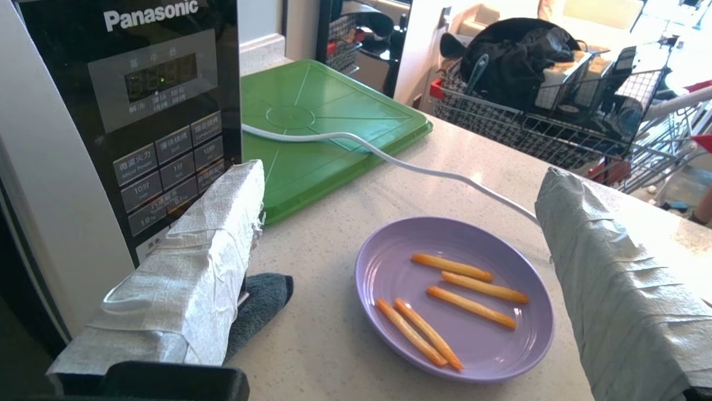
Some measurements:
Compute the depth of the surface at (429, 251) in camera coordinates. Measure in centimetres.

47.0 centimetres

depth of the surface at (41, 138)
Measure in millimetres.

127 millimetres

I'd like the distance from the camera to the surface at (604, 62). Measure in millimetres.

1098 millimetres

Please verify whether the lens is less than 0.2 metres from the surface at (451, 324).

no

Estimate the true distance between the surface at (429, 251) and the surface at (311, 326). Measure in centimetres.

16.3 centimetres

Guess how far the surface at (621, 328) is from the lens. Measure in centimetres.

8.1 centimetres

